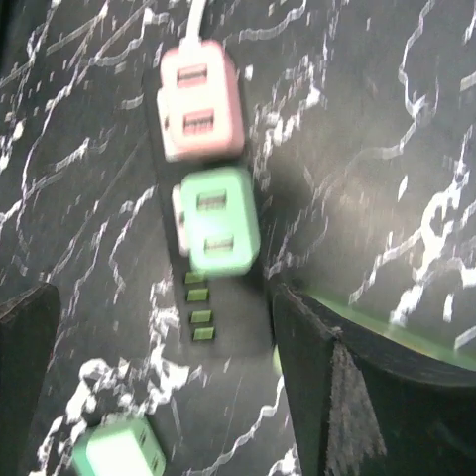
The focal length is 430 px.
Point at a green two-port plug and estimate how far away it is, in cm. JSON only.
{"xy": [215, 190], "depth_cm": 17.2}
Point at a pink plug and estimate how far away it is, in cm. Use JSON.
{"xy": [204, 121], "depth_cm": 16.8}
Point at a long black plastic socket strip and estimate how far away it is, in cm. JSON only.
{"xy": [239, 327], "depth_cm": 22.6}
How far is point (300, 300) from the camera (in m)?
0.122
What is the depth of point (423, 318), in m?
0.233
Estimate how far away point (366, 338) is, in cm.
9.4
